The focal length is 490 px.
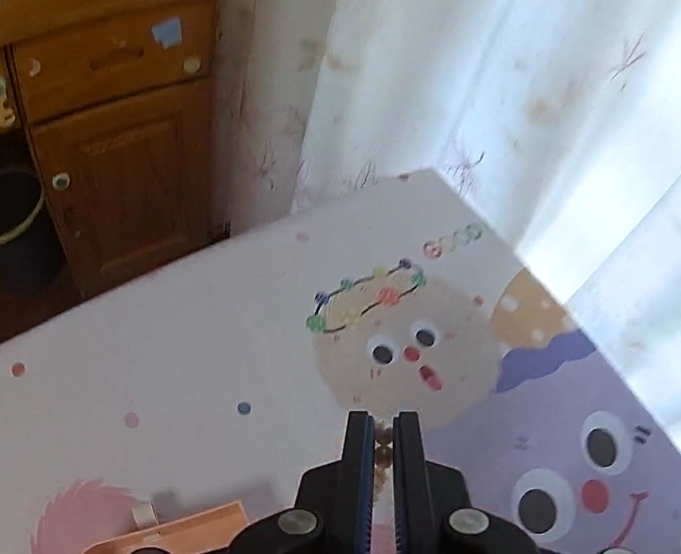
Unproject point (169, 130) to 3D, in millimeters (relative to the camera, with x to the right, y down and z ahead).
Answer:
(-317, -269, 836)

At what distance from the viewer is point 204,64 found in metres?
0.767

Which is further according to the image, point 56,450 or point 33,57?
point 33,57

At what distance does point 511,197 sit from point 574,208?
0.074 metres

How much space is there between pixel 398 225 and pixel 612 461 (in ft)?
1.082

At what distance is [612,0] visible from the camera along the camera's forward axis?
0.310 metres

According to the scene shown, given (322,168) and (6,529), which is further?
(322,168)

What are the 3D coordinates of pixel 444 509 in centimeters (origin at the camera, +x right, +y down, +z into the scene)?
(1.8, 4.2, 7.9)

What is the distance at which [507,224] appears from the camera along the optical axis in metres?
0.523

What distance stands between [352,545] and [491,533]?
0.023 m

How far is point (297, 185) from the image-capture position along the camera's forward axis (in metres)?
0.681

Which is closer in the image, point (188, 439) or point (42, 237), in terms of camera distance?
point (188, 439)

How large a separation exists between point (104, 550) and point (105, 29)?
2.221ft

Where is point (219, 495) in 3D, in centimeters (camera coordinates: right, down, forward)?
(-9.2, 15.9, 32.9)

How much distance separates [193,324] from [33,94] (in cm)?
52.0

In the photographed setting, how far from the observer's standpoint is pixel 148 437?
0.341 m

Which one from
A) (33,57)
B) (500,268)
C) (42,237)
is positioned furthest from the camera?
(42,237)

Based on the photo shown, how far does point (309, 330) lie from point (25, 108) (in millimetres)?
596

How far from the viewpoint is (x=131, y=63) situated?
682 millimetres

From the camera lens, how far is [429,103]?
54.8 centimetres

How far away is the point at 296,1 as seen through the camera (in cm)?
56.2

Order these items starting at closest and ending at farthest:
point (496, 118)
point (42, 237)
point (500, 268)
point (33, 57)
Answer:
point (496, 118) < point (500, 268) < point (33, 57) < point (42, 237)

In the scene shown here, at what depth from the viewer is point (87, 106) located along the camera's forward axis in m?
0.693
